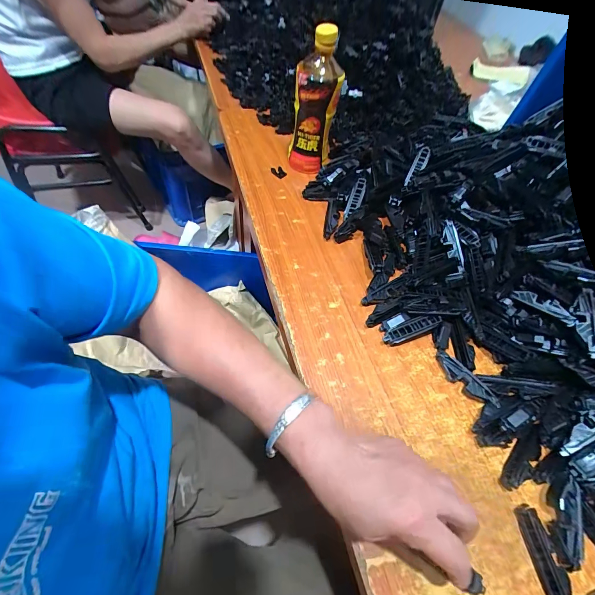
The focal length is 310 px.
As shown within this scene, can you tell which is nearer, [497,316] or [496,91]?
[497,316]

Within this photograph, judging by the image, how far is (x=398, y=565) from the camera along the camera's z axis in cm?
27.0

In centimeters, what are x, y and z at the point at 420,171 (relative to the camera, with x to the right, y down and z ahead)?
(19.0, -19.5, 48.5)

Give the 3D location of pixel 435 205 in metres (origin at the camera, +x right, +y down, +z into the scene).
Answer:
(0.204, -0.136, 0.462)

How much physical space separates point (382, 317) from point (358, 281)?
0.066 meters

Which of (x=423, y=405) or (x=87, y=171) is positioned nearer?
(x=423, y=405)

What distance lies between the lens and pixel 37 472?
0.681ft

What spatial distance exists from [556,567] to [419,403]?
0.165 m

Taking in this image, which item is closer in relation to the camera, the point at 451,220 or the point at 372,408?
the point at 372,408

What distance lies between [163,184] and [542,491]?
1.313 metres

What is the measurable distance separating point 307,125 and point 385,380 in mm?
406

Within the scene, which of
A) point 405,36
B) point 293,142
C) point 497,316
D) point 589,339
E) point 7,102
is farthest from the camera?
point 7,102

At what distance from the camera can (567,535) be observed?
0.281 m

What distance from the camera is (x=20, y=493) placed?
198mm

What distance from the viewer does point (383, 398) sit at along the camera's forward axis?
352mm

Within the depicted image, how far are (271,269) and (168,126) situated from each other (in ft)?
2.154

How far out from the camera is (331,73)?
17.82 inches

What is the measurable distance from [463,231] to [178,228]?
3.709ft

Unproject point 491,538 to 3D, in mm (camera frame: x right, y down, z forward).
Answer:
(179, 222, 289)

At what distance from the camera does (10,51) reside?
753mm

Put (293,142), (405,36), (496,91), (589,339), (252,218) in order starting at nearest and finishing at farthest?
(589,339)
(252,218)
(293,142)
(405,36)
(496,91)

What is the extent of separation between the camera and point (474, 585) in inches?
10.35

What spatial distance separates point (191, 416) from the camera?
1.265ft
